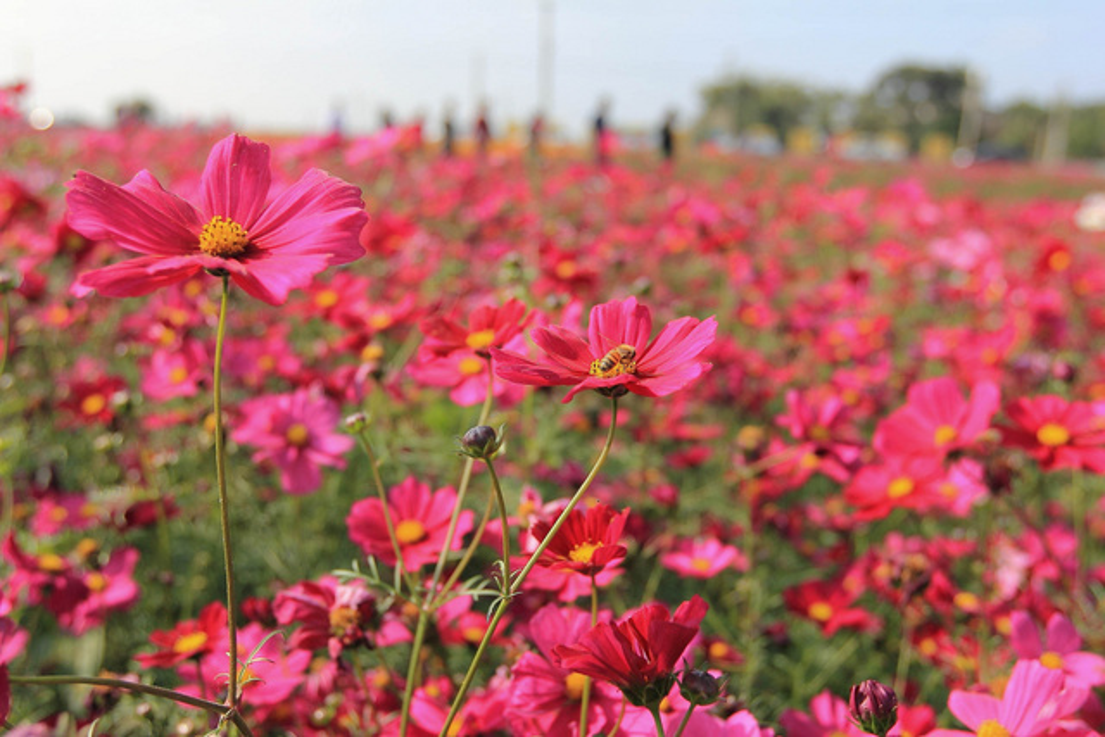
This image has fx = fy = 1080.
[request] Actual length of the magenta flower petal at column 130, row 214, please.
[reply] 35 millimeters.
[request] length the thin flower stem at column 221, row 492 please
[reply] 98 millimeters.
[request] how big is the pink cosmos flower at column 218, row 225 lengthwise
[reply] 76 millimeters.
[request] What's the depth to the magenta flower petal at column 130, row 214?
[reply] 274 millimeters.
